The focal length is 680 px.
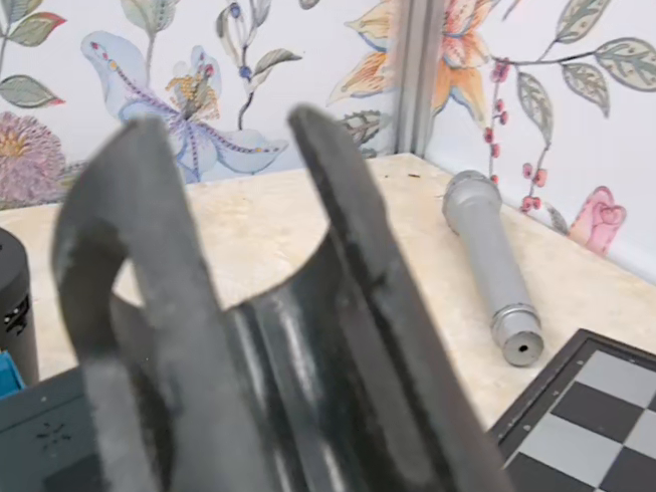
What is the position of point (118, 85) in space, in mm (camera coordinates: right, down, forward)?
(-209, -142, 680)

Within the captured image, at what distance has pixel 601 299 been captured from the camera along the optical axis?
0.51 metres

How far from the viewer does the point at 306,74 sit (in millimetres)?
764

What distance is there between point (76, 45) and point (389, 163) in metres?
0.33

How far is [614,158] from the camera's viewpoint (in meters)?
0.61

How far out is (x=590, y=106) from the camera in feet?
2.08

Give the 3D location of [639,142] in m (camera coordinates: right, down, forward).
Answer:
(0.252, -0.074, 0.595)

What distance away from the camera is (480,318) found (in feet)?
1.56

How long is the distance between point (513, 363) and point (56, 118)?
0.48m

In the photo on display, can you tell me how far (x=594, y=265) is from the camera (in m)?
0.55

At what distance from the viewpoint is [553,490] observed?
28.5 cm

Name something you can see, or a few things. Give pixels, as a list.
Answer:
- clip (271, 430)

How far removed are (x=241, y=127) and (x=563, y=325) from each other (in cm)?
41.0

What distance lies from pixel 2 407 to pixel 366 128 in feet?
2.35

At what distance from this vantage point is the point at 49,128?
2.172ft
